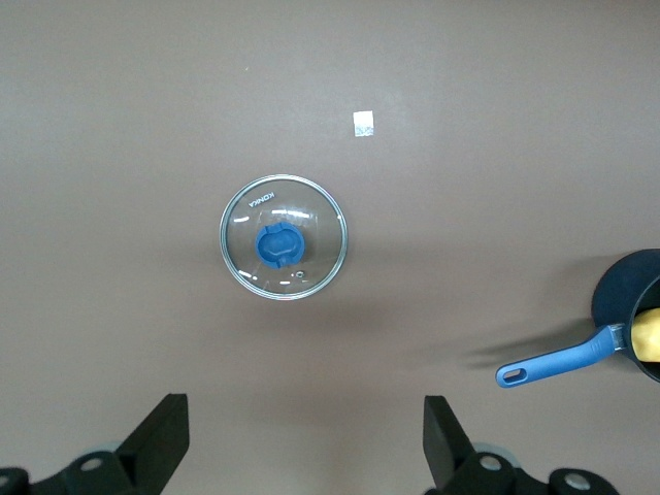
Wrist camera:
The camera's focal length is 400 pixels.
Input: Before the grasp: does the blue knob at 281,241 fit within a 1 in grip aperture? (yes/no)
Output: No.
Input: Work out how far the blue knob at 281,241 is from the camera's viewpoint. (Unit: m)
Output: 0.493 m.
